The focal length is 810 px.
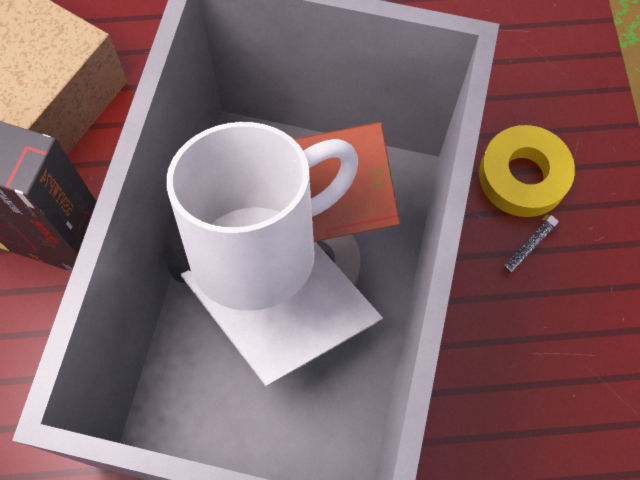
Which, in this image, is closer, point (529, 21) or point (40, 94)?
point (40, 94)

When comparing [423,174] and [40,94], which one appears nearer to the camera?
[40,94]

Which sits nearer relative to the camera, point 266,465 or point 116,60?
point 266,465

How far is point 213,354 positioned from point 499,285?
22.0cm

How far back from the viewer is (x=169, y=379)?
1.919 feet

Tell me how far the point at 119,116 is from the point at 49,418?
0.309 metres

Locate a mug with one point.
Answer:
(249,193)

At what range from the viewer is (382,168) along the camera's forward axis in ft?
1.648

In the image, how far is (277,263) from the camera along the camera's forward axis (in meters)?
0.433

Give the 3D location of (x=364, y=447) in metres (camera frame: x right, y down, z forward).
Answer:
(0.031, 0.145, 0.570)

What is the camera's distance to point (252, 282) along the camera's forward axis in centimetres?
44.0

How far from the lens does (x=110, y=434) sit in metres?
0.541

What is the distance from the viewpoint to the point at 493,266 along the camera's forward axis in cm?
61.9

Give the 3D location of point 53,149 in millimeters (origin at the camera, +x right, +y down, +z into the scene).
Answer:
(-155, -53, 473)

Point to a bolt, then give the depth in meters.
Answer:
(533, 242), 0.616 meters

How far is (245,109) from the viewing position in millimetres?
648

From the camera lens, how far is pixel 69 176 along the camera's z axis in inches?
19.92

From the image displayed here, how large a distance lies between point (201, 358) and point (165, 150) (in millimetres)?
159

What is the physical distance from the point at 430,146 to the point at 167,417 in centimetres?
28.4
